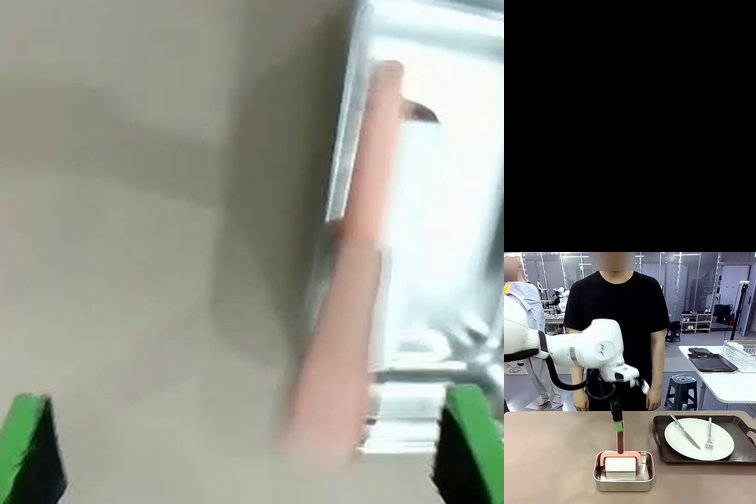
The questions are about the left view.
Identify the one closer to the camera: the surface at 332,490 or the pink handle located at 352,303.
The pink handle located at 352,303
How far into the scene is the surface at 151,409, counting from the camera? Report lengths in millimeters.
Roughly 305 millimeters
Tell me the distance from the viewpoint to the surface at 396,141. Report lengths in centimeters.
Roughly 22.1 centimeters
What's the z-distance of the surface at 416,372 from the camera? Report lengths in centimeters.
Roughly 31.2 centimeters
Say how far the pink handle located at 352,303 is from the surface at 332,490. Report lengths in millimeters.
Roughly 159 millimeters
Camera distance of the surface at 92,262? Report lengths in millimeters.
Roughly 276 millimeters
